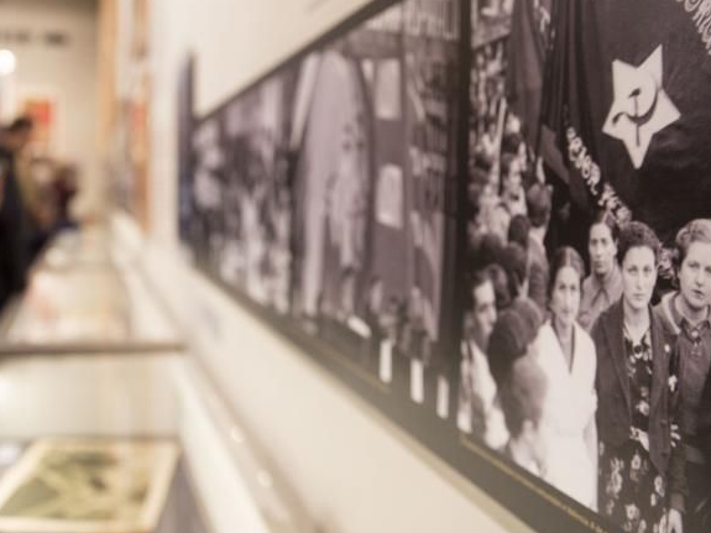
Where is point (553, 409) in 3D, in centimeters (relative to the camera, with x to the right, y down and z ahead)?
(14, 10, 56)

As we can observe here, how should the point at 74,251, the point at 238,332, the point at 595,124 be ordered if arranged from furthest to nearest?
the point at 74,251 > the point at 238,332 > the point at 595,124

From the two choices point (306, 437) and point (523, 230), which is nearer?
point (523, 230)

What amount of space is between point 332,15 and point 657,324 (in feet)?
2.39

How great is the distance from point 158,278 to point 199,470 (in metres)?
1.89

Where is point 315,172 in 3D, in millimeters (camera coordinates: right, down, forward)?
(-57, -133, 1118)

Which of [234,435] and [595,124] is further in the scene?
[234,435]

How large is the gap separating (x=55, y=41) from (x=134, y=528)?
12.6m

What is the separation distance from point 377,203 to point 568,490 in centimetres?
42

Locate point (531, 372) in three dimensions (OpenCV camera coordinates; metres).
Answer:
(0.13, 0.08, 0.58)

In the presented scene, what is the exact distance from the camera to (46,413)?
1819mm

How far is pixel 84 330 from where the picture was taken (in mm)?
2483

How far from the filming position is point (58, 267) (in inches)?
181

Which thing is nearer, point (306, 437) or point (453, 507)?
point (453, 507)

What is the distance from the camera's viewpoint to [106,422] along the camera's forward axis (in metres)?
1.85

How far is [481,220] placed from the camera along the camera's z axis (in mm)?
647

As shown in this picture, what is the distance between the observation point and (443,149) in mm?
718

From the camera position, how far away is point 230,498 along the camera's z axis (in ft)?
4.16

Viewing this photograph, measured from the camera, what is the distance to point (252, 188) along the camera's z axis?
4.95 ft

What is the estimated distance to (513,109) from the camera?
60 cm

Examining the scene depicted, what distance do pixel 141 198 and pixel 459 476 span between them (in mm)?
3589

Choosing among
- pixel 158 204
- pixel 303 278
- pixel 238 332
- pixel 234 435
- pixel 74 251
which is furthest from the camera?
pixel 74 251

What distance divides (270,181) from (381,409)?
62 centimetres
